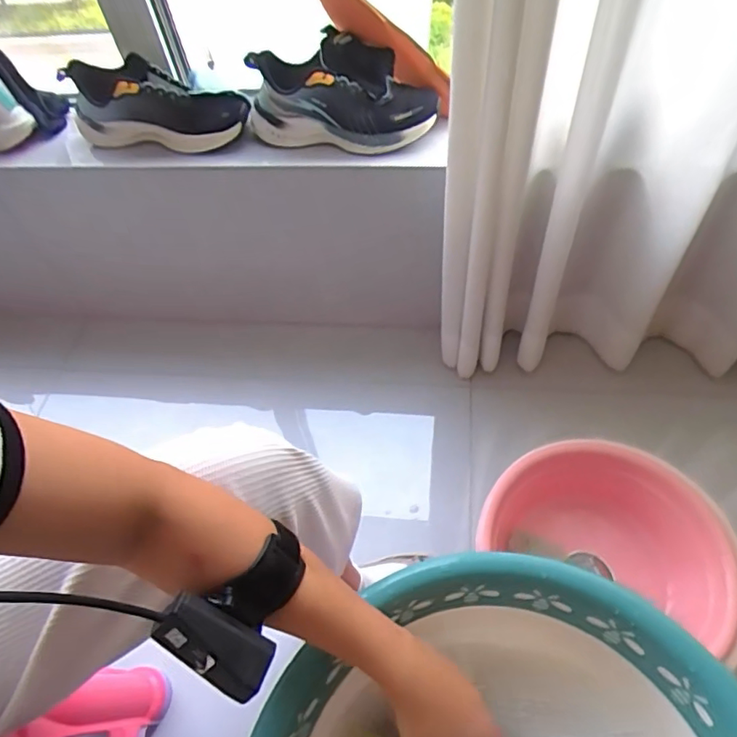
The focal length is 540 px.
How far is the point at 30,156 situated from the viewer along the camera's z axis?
0.859 meters

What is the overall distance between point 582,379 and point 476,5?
0.628 meters

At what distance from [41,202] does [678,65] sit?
0.952 metres

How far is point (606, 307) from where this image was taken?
3.029ft

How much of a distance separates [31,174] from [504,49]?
0.740 metres

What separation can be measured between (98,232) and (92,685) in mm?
708

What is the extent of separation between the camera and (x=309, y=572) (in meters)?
0.365

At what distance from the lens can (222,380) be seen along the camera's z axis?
1.027m

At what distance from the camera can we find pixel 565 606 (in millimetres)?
438

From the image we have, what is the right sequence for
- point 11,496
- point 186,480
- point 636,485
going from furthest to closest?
point 636,485, point 186,480, point 11,496

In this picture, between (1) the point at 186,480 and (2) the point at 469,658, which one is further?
(2) the point at 469,658

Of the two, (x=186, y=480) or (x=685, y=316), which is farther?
(x=685, y=316)

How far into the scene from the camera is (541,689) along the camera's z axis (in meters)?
0.479

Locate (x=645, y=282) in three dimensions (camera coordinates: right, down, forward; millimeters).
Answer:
(424, -132, 834)

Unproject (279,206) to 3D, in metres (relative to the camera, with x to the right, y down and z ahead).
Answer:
(-0.142, -0.258, 0.870)

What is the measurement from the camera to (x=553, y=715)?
0.466 meters

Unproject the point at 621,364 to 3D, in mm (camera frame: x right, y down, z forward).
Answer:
(446, -7, 959)

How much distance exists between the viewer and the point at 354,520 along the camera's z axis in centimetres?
61.1

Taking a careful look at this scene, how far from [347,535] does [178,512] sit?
0.290m

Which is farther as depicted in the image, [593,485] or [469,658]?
[593,485]

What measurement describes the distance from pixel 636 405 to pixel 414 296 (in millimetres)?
443

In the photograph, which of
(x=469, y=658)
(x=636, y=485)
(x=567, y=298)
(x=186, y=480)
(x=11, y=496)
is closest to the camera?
(x=11, y=496)

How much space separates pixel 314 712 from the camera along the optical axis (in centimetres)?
41.4
